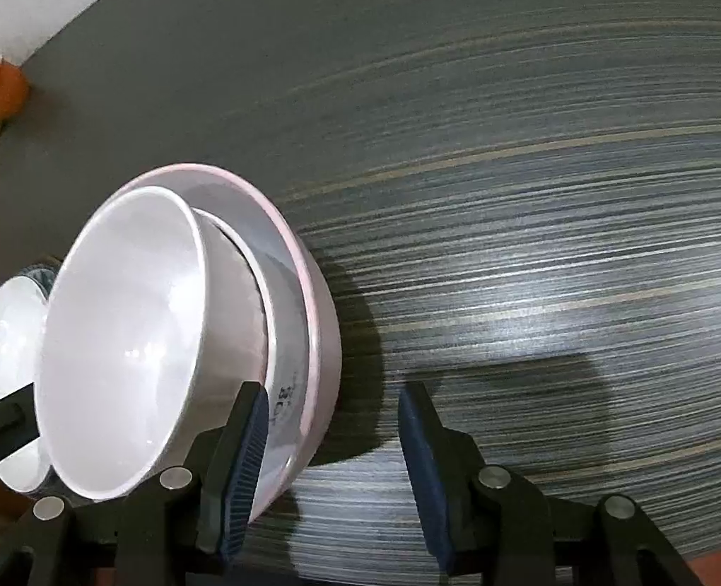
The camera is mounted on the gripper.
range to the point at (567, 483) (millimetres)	151
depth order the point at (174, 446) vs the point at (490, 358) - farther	point at (490, 358)
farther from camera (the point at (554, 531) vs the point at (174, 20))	point at (174, 20)
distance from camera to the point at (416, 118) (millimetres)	202
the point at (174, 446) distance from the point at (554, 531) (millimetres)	92
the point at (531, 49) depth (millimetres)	187
